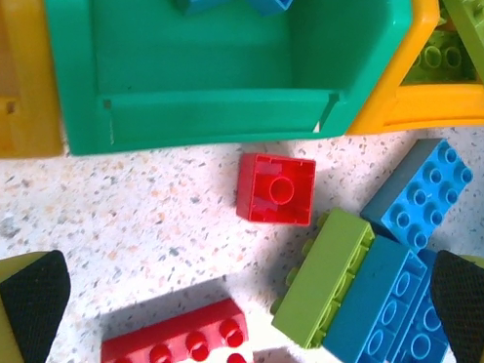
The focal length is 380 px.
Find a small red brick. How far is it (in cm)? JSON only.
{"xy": [274, 188], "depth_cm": 18.3}
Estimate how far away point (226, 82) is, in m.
0.193
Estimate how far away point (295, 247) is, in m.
0.204
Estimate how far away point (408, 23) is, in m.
0.137
